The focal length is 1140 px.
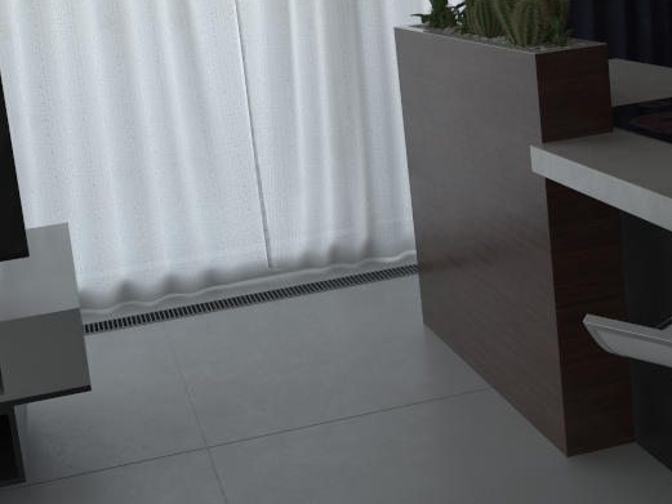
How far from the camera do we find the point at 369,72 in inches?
167

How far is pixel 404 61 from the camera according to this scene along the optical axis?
3431mm

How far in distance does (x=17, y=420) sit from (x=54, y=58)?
1674mm

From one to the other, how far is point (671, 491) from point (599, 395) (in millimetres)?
279

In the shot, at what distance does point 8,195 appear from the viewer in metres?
2.71

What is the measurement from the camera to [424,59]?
10.6 feet

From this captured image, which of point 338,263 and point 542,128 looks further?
point 338,263

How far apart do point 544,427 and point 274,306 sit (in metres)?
1.41

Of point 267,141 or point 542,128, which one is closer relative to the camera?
point 542,128

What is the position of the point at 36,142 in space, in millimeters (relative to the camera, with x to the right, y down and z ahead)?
(-1063, -388, 4007)

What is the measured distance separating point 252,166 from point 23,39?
3.09 feet

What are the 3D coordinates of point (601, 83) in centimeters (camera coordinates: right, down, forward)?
(60, -38, 256)

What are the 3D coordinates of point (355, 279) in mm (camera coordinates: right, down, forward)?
(71, 97, 4248)

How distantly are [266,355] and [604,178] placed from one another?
5.35ft

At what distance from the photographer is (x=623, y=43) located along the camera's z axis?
14.3 feet

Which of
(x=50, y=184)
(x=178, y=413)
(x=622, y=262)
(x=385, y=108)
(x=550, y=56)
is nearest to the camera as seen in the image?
(x=550, y=56)

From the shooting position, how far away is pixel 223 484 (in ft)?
9.29

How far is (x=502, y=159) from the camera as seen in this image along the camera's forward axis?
9.24ft

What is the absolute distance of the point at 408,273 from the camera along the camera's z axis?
4.28 meters

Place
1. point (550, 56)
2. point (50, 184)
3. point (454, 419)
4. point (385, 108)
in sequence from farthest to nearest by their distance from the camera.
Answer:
1. point (385, 108)
2. point (50, 184)
3. point (454, 419)
4. point (550, 56)

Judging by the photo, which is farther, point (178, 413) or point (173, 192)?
point (173, 192)

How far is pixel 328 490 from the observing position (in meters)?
2.75

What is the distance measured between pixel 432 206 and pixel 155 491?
1177 millimetres
